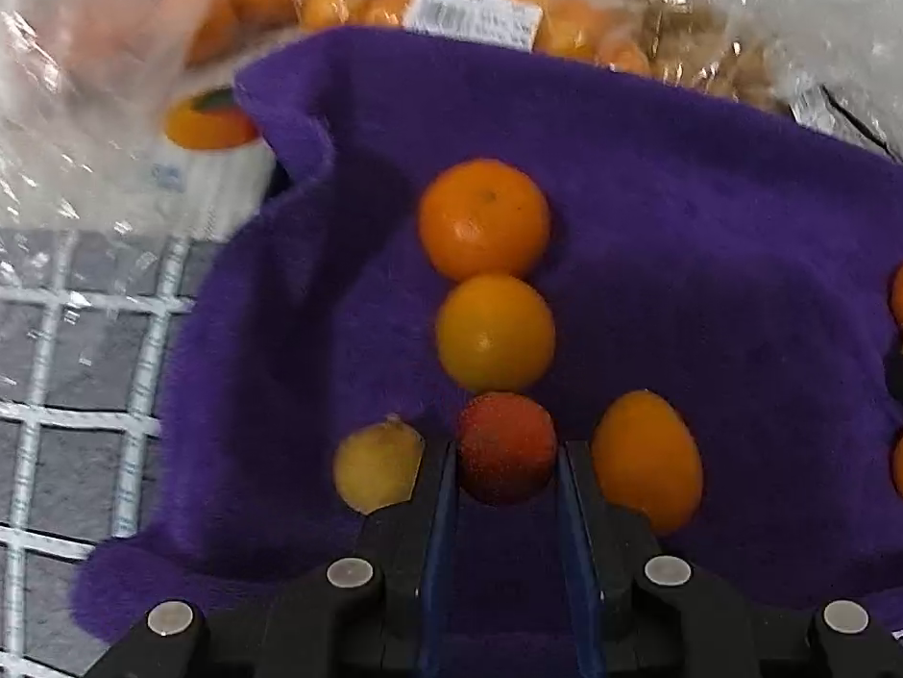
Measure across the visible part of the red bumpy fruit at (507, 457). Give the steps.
Real span: about 2.4 cm
Opposite edges: (507, 392), (507, 503)
Apparent span = 503 - 392 = 111 px
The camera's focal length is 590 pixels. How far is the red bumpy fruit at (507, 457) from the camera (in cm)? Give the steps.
Distance from the camera = focal length * real span / apparent span = 590 * 2.4 / 111 = 12.8 cm
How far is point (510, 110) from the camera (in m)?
0.217
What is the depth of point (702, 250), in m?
0.226
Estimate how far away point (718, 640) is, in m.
0.063
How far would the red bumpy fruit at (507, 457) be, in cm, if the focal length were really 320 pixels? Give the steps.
Distance from the camera = focal length * real span / apparent span = 320 * 2.4 / 111 = 6.9 cm
